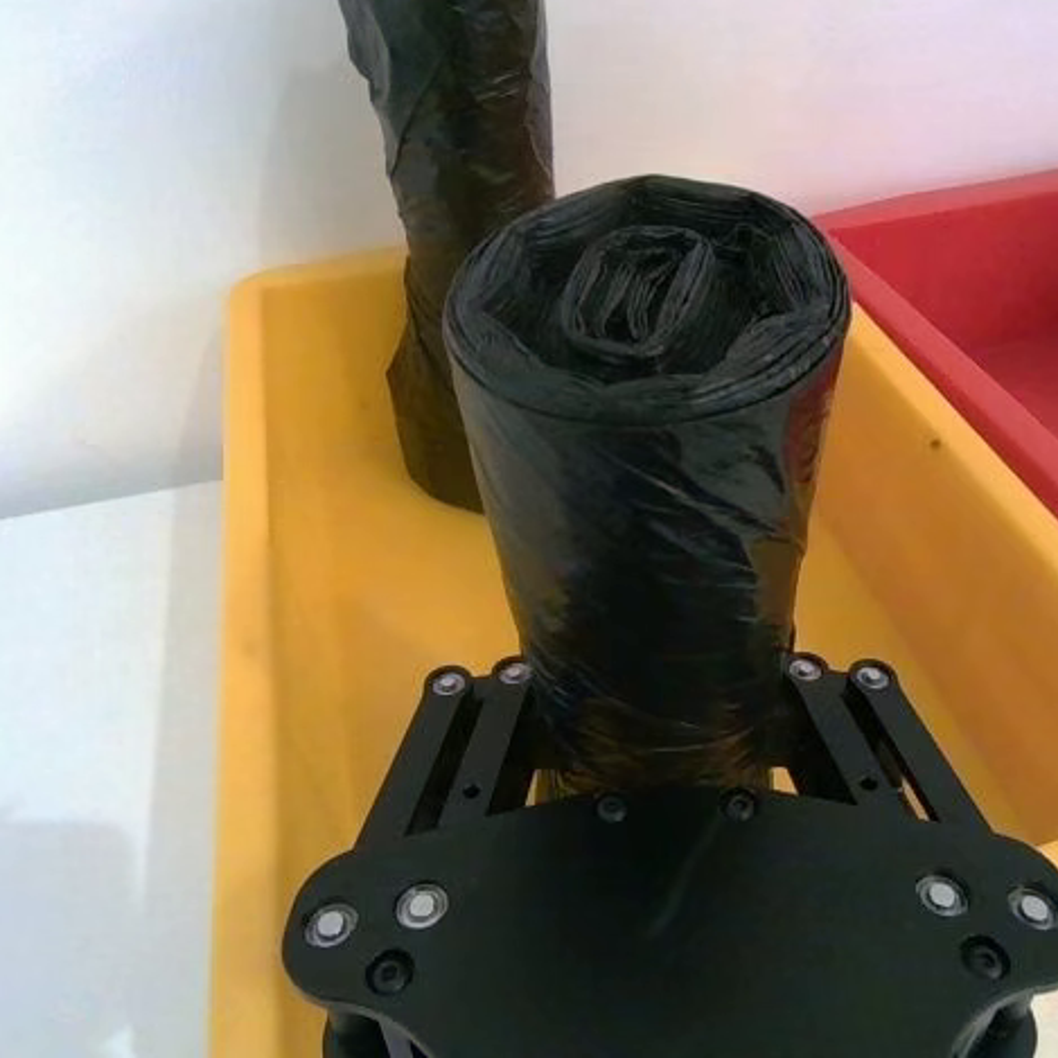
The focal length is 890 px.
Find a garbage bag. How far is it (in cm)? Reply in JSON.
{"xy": [650, 429], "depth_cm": 8.7}
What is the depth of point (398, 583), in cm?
27.6
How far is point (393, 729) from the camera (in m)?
0.241
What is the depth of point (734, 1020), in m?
0.088
